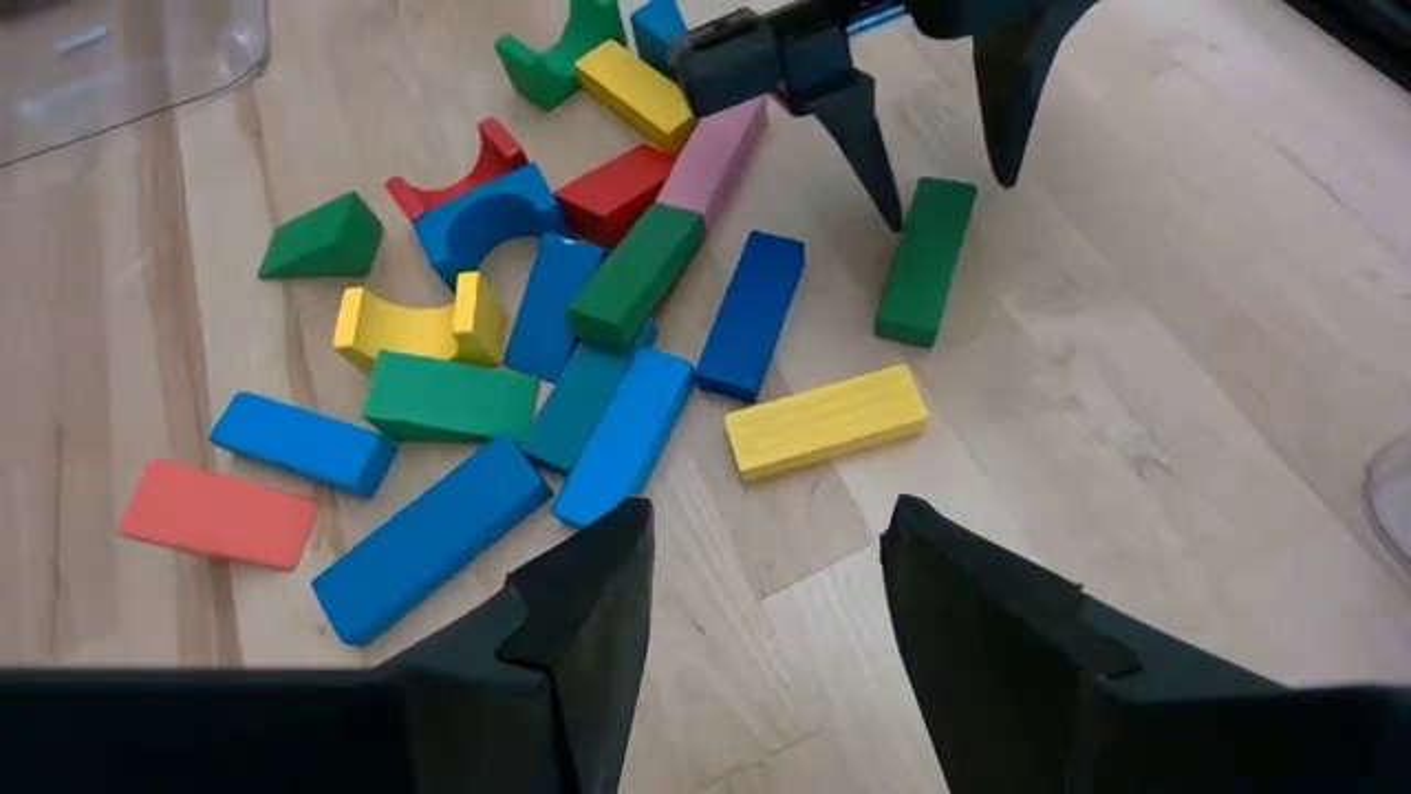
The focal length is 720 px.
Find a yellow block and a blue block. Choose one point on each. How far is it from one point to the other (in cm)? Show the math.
Yellow block: pixel (865, 411), depth ≈ 26.3 cm
Blue block: pixel (380, 581), depth ≈ 25.9 cm
Gap across the image ≈ 18.7 cm
Depth gap = 26.3 - 25.9 = 0.4 cm
Distance = √(gap across the image² + depth gap²) = √(18.7² + 0.4²) = 18.7 cm
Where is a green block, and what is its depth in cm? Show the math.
Pixel: (938, 217)
Edge pixels: (895, 252), (955, 269)
Span in the image = √((955 - 895)² + (269 - 252)²) = 62 px
True span ≈ 2.4 cm
Distance from the camera = focal length × true span / span in the image = 720 × 2.4 / 62 = 27.9 cm
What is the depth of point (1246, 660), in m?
0.225
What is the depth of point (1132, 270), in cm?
28.8
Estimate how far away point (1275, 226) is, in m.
0.287
